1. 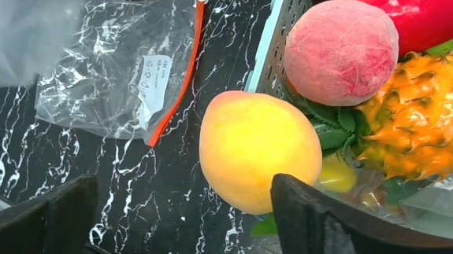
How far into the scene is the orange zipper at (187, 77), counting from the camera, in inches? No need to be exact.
Approximately 18in.
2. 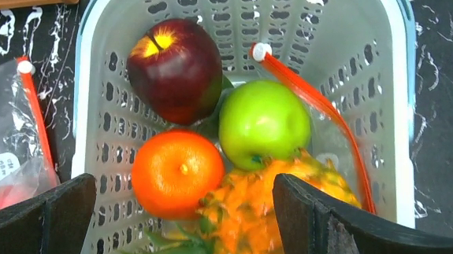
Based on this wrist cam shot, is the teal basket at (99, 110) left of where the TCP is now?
yes
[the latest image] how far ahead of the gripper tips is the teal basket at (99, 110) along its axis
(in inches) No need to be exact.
About 3in.
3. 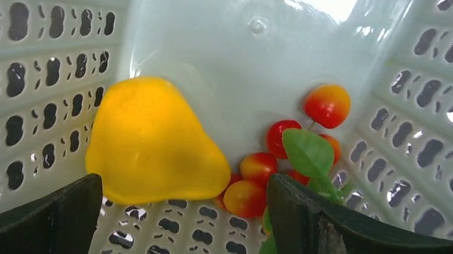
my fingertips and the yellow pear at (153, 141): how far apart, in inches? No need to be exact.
Approximately 1in.
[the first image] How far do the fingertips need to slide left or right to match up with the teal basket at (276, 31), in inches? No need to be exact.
Just about 3in to the right.
